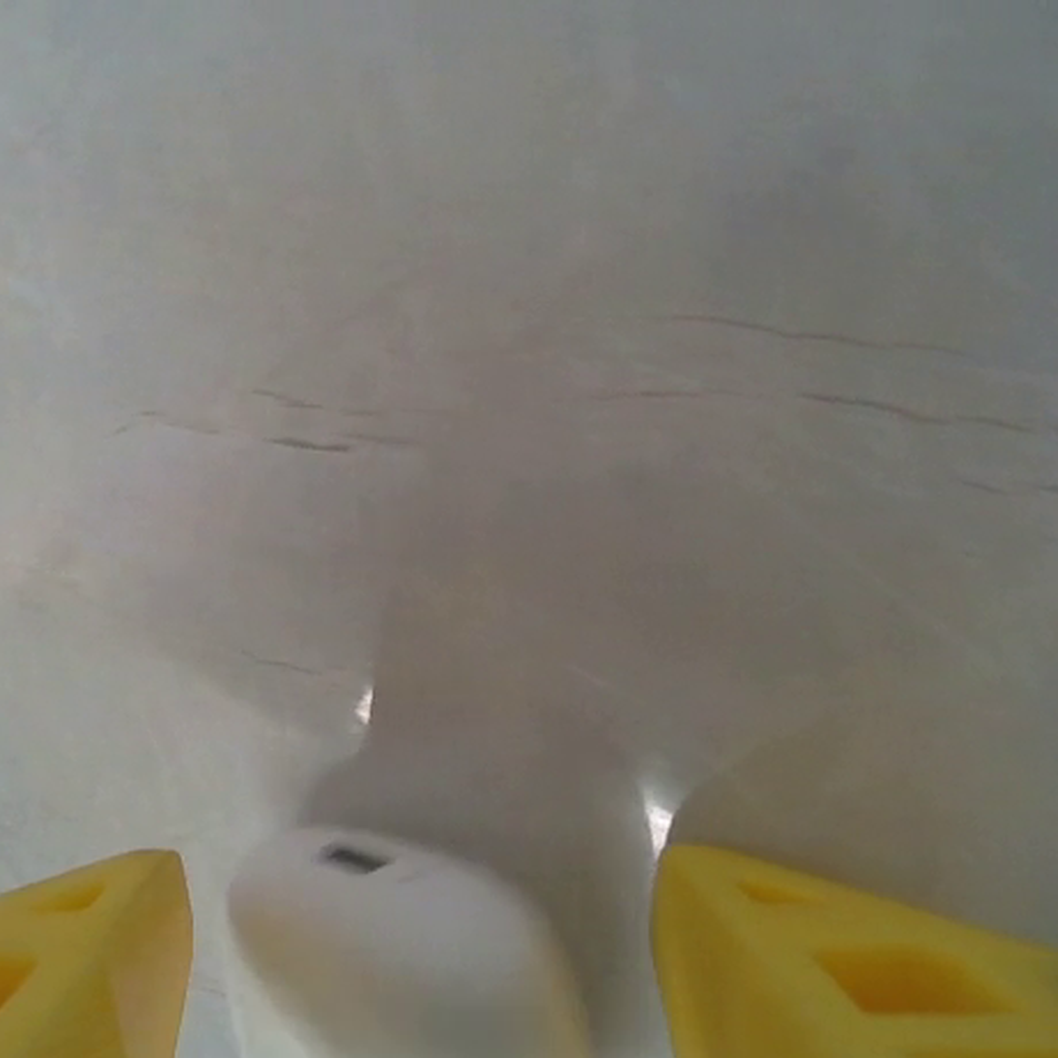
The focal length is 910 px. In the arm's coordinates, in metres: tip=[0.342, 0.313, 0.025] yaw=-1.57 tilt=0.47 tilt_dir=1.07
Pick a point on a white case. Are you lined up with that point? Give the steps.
White case: at (403, 955)
Where the gripper would land: (417, 896)
Gap right in the image: about 0.000 m
Gap up in the image: about -0.003 m
Image right, in the arm's axes = (cos(yaw), sin(yaw)) = (cos(-1.57), sin(-1.57)) = (0.001, -1.000)
Image up, in the arm's axes = (-sin(yaw), cos(yaw)) = (1.000, 0.001)
Move = gap right * image right + gap up * image up = 0.000 * (0.001, -1.000) + (-0.003) * (1.000, 0.001) = (-0.003, 0.000) m
Target = tip + move = (0.342, 0.313) + (-0.003, 0.000) = (0.339, 0.313) m
Distance to move = sqrt((-0.003)^2 + 0.000^2) = 0.003 m
Lined up (within 0.02 m)? 0.003 < 0.02, so yes
